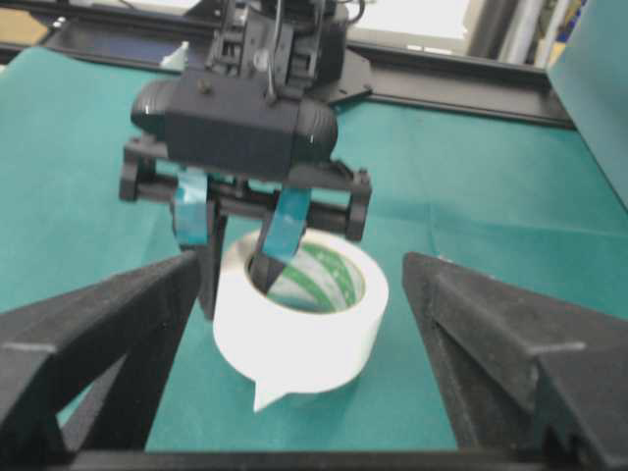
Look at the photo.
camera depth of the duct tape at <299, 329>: 337 mm
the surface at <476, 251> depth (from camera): 561 mm
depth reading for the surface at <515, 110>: 807 mm
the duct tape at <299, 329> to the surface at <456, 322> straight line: 226 mm
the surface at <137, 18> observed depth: 907 mm
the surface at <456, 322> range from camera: 115 mm
